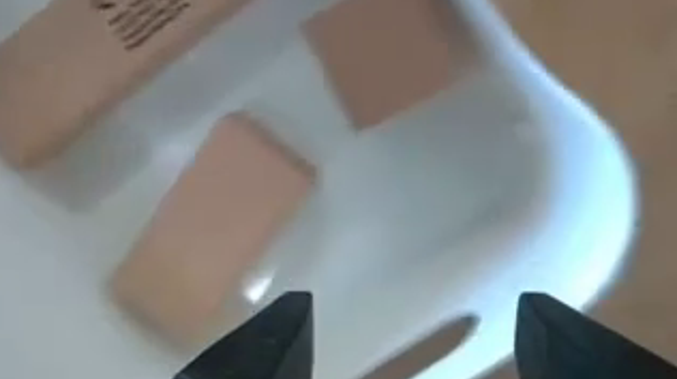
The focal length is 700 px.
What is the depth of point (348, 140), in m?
0.200
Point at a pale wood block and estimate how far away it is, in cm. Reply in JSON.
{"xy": [388, 37], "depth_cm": 16.8}
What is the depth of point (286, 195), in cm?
19.5
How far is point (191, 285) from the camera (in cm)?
20.2
